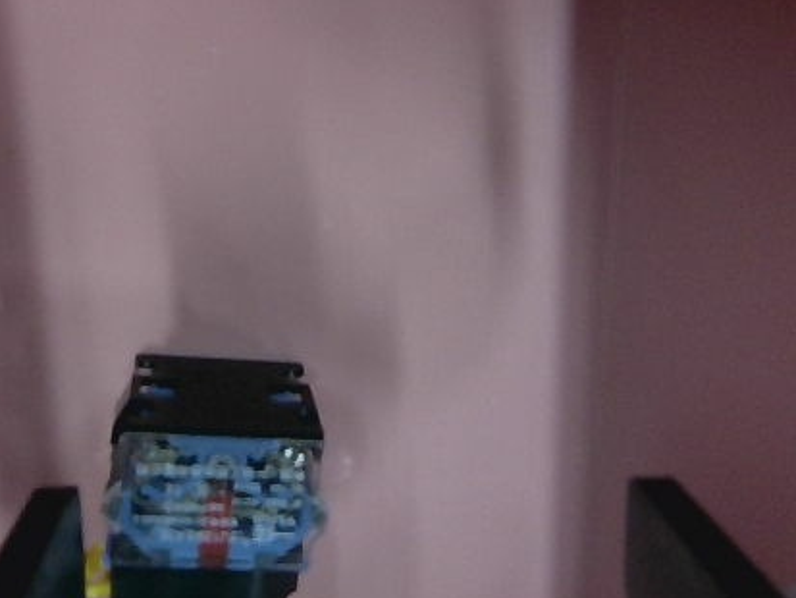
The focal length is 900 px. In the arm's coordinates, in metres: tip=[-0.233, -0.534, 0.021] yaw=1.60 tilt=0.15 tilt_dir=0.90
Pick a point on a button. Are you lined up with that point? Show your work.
Button: pixel (220, 506)
Where the gripper would land: (333, 458)
Gap right in the picture ≈ -0.023 m
Gap up in the picture ≈ 0.009 m, after correcting for the viewing angle (in raw pixels, the point is below the landing spot)
Picture right, in the arm's axes = (cos(yaw), sin(yaw)) = (cos(1.60), sin(1.60)) = (-0.029, 1.000)
Picture up, in the arm's axes = (-sin(yaw), cos(yaw)) = (-1.000, -0.029)
Move = gap right × picture right + gap up × picture up = -0.023 × (-0.029, 1.000) + 0.009 × (-1.000, -0.029) = (-0.008, -0.023) m
Goal = tip + move = (-0.233, -0.534) + (-0.008, -0.023) = (-0.241, -0.557) m
Length of the move = √((-0.008)² + (-0.023)²) = 0.024 m
Lined up (within 0.02 m)? 0.024 ≥ 0.02, so no
